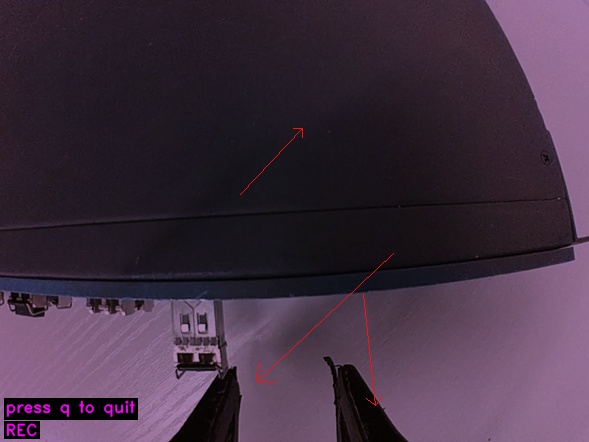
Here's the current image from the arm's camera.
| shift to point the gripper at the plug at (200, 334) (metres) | left: 0.024, then up: 0.024 |
